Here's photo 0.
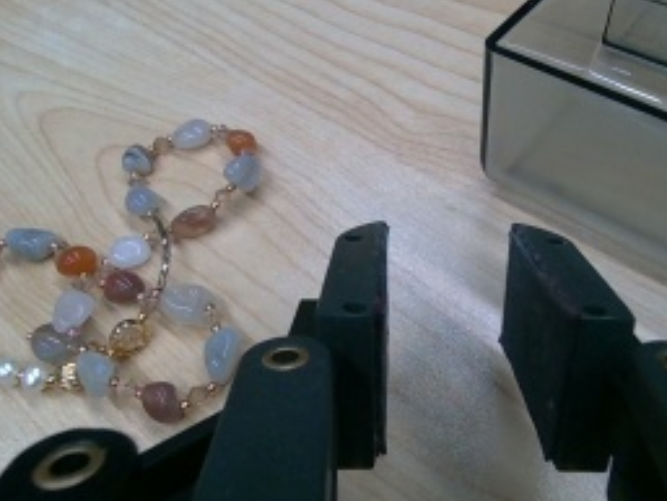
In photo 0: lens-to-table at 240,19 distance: 197 millimeters
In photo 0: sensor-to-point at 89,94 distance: 184 millimeters
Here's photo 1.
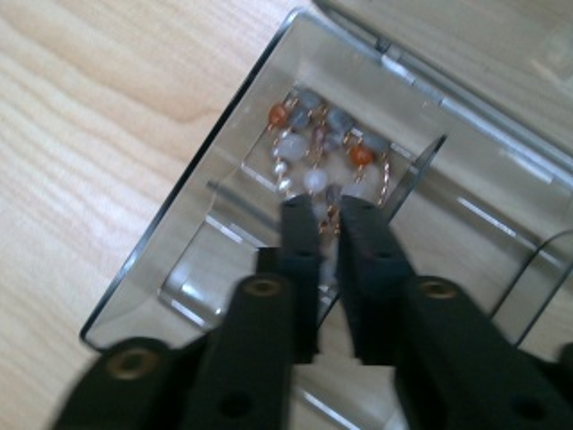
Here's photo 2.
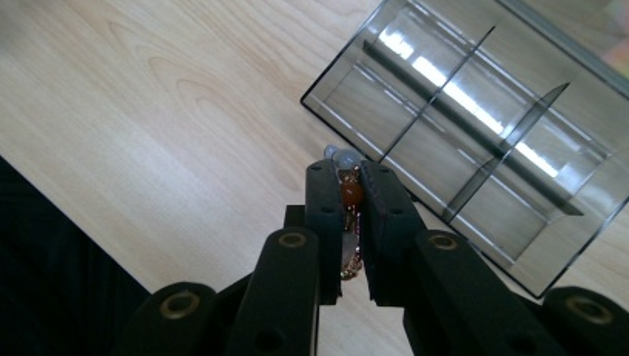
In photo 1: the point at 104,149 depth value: 168 millimeters
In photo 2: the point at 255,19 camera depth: 254 millimeters
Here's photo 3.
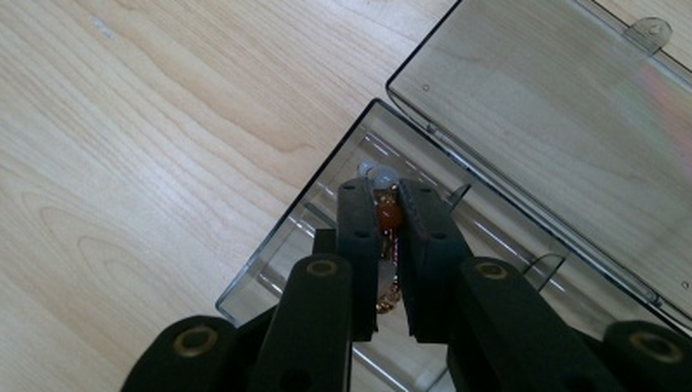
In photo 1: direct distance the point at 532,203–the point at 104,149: 176 millimeters
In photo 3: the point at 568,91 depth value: 208 millimeters
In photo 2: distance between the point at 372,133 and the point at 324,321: 141 millimeters
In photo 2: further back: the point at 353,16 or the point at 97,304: The point at 97,304
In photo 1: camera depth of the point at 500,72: 155 millimeters
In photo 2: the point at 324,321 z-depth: 244 millimeters
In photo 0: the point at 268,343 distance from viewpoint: 72 millimeters
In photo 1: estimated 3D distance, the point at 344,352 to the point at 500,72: 130 millimeters
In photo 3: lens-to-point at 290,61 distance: 218 millimeters
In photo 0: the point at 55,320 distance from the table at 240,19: 117 millimeters
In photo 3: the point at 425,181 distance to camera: 211 millimeters
